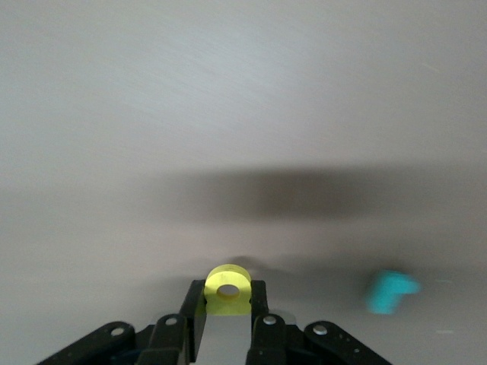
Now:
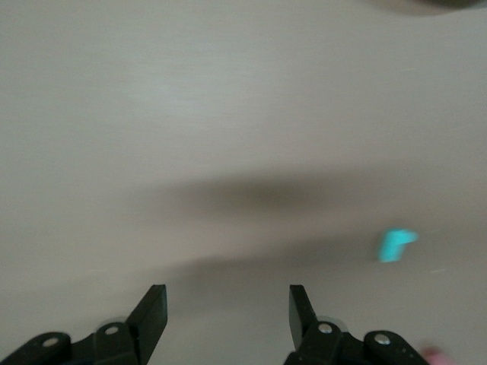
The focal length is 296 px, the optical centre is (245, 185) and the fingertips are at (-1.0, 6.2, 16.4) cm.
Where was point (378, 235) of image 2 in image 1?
[372, 276]
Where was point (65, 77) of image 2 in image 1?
out of view
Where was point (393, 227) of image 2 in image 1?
[391, 269]
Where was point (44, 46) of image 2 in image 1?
out of view
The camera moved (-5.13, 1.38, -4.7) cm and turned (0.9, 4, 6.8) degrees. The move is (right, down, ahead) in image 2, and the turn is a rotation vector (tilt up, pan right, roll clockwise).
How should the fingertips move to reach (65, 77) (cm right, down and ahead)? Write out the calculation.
Same point in image 1: out of view, so can't triangulate
Depth ≈ 19.5 cm
Right of the camera ≈ -12.0 cm
Down from the camera ≈ -7.3 cm
Offset = (right, down, depth) − fingertips = (-12.0, -7.3, 19.5) − (-1.0, 6.2, 16.4) = (-11.0, -13.5, 3.1) cm
Between the fingers? no
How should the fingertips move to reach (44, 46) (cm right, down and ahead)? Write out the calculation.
Same point in image 1: out of view, so can't triangulate
Depth ≈ 19.1 cm
Right of the camera ≈ -13.2 cm
Down from the camera ≈ -9.1 cm
Offset = (right, down, depth) − fingertips = (-13.2, -9.1, 19.1) − (-1.0, 6.2, 16.4) = (-12.2, -15.3, 2.7) cm
Between the fingers? no
